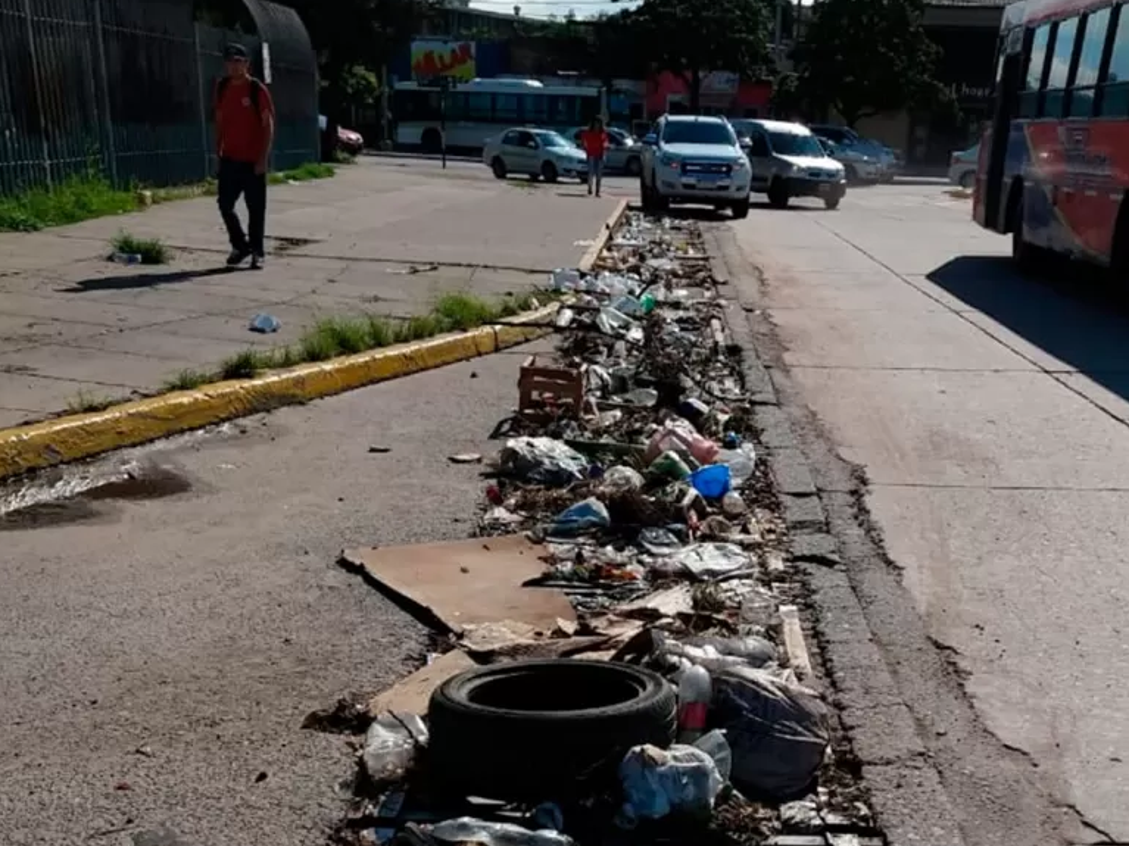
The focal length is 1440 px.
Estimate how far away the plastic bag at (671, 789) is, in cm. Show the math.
Opposite edges: (620, 784), (723, 784)
Physical size ≈ 24.5 cm
Size in pixels = 723 − 620 = 103 px
Distance = focal length × physical size / size in pixels = 1440 × 24.5 / 103 = 342.5 cm
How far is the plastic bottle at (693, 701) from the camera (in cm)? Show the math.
Opposite edges: (688, 661), (692, 740)
Physical size ≈ 21.0 cm
Size in pixels = √((692 − 688)² + (740 − 661)²) = 79 px
Distance = focal length × physical size / size in pixels = 1440 × 21.0 / 79 = 382.8 cm
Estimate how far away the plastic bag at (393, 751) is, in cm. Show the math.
Opposite edges: (390, 711), (390, 783)
Physical size ≈ 18.4 cm
Size in pixels = 783 − 711 = 72 px
Distance = focal length × physical size / size in pixels = 1440 × 18.4 / 72 = 368.0 cm
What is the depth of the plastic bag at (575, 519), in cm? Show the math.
Opposite edges: (547, 528), (608, 510)
Physical size ≈ 26.1 cm
Size in pixels = √((608 − 547)² + (528 − 510)²) = 64 px
Distance = focal length × physical size / size in pixels = 1440 × 26.1 / 64 = 587.2 cm
